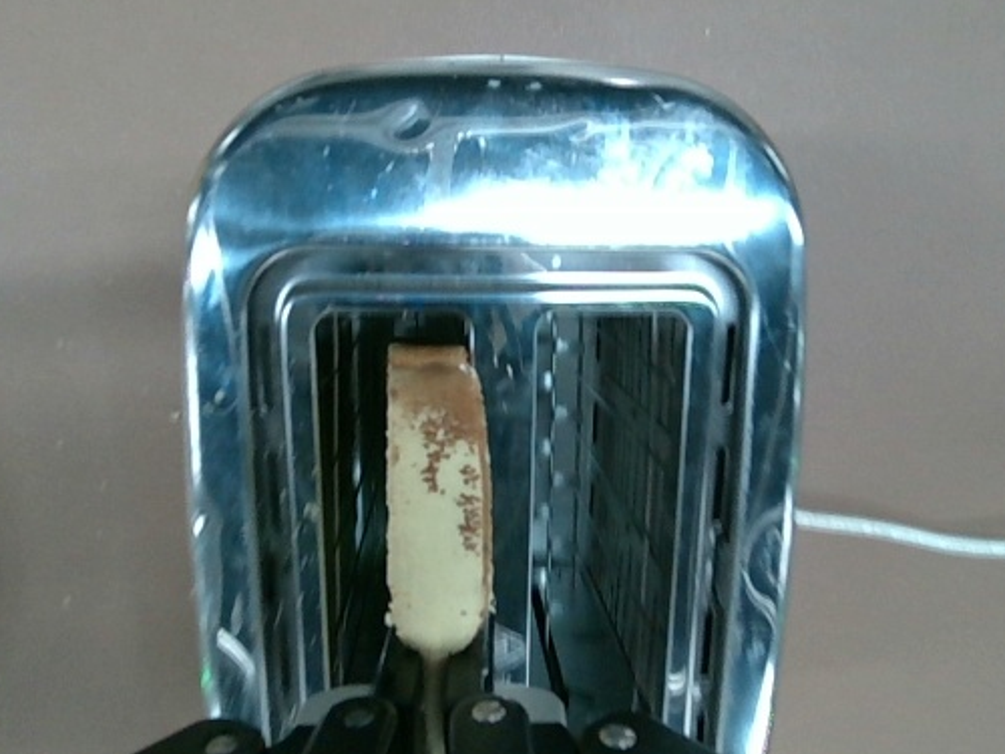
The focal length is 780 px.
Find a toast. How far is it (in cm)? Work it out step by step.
Pixel: (441, 487)
Edges: (390, 597), (491, 597)
Size in pixels = 491 − 390 = 101 px
True size ≈ 1.9 cm
Depth = focal length × true size ÷ size in pixels = 780 × 1.9 ÷ 101 = 14.7 cm
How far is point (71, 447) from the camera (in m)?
0.361
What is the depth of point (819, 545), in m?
0.393
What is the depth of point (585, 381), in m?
0.304
